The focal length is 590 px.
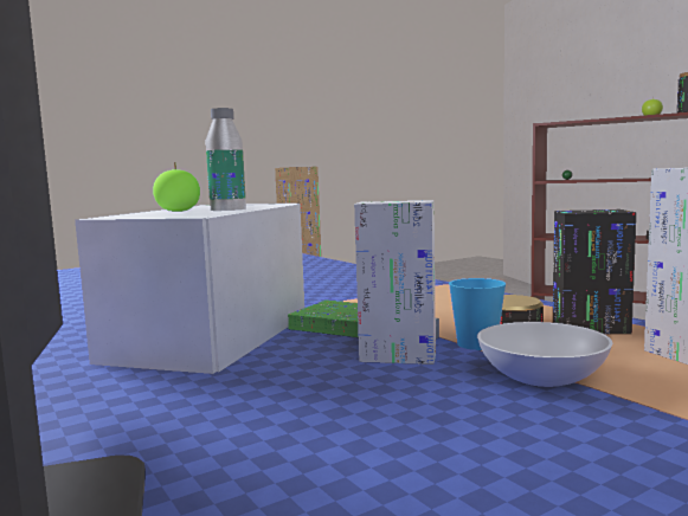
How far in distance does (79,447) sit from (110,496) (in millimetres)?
117

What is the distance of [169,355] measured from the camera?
684 mm

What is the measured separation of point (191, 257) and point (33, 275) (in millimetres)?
188

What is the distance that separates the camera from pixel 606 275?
75.4 centimetres

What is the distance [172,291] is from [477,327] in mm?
362

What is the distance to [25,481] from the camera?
32.5cm

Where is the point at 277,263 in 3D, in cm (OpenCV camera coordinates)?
(-9.3, 0.8, 83.0)

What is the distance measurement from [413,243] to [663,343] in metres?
0.31

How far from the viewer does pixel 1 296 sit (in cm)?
30.9

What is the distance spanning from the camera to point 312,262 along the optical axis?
1.51m

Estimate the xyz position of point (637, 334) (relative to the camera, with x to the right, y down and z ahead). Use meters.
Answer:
(0.381, 0.099, 0.762)

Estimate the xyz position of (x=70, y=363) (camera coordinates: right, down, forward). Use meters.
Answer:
(-0.336, 0.130, 0.726)

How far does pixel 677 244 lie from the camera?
2.095 ft

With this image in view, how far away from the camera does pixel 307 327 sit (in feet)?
2.73

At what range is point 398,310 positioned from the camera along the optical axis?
67.3cm

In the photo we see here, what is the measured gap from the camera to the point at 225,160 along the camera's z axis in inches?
30.56
